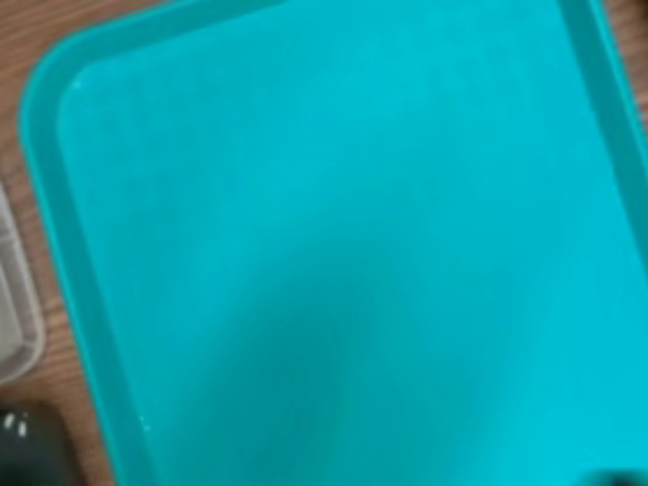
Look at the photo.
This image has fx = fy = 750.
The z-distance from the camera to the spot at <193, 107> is 39.4 centimeters.
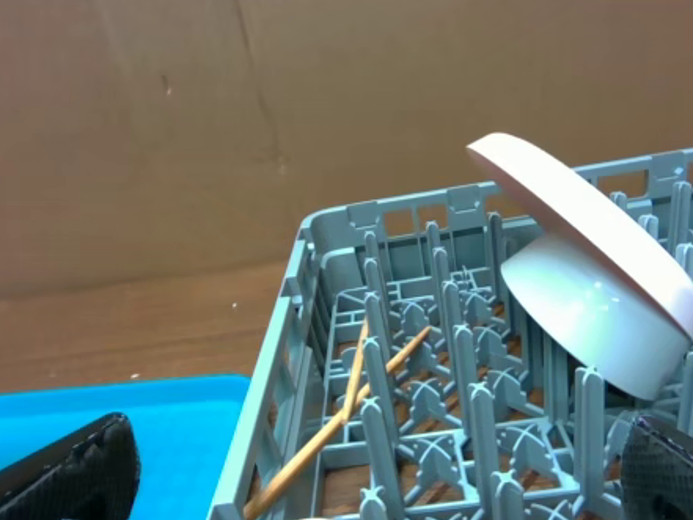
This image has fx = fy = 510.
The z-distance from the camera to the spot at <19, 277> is 69.9 centimeters.
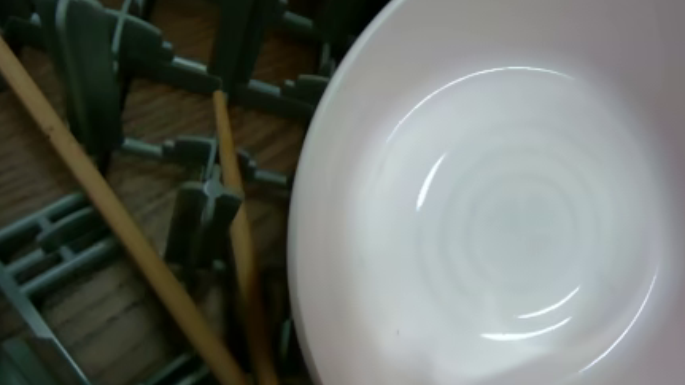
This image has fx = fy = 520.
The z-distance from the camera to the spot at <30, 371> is 12.3 centimeters.
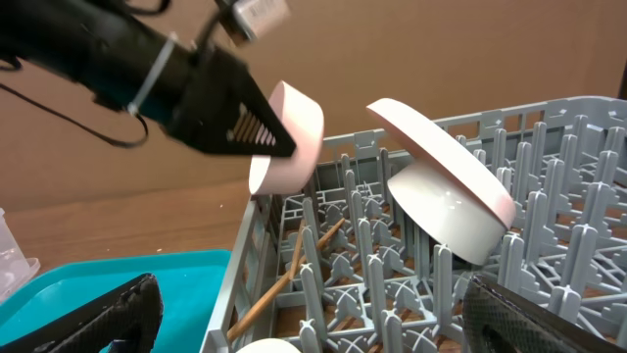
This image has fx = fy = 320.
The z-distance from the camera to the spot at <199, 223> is 51.4 centimeters.
